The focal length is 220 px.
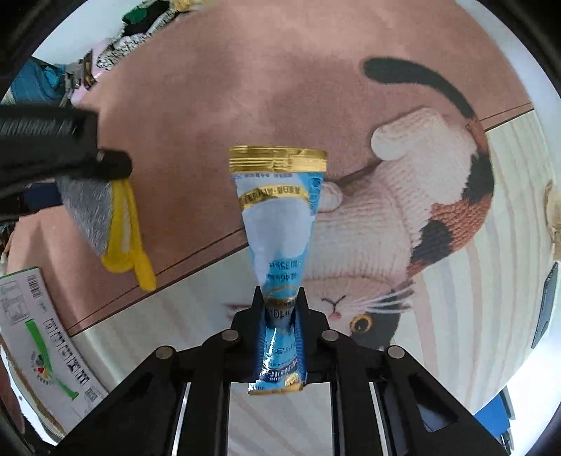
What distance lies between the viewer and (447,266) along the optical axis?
5.55 inches

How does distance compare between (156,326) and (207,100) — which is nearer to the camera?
(207,100)

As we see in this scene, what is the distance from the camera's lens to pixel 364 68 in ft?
0.413

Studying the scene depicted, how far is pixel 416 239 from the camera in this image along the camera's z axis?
140 millimetres

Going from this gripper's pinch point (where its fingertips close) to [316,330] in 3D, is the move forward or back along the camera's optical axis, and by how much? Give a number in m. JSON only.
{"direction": "back", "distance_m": 0.050}

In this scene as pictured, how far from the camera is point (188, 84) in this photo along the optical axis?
13.3cm

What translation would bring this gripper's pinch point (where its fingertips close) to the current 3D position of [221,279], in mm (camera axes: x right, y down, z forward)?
(-43, -6, 20)

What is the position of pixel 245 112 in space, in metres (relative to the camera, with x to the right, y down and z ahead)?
(-0.024, -0.090, 0.135)

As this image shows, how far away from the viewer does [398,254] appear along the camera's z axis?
142mm

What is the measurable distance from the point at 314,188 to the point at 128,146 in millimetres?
168

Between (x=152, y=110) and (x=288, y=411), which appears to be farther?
(x=288, y=411)

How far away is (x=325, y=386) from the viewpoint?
0.159 meters

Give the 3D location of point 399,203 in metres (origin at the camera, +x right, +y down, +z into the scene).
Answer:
(0.087, -0.024, 0.138)

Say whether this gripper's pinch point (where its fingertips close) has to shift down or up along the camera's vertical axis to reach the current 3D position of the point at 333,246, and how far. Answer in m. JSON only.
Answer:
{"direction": "up", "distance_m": 0.030}

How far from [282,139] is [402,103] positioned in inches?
4.14

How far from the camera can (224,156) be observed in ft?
0.459

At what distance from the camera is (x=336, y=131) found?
5.30 inches

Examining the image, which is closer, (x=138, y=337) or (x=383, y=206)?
(x=383, y=206)

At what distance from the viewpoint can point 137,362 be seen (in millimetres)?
167

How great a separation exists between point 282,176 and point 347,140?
0.301ft

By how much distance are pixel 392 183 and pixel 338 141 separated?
49 millimetres

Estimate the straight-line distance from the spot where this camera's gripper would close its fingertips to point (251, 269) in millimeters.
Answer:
31

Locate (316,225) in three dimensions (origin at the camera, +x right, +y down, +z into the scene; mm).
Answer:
(25, -7, 142)

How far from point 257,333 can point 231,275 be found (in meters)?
0.077

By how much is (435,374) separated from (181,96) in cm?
37.0
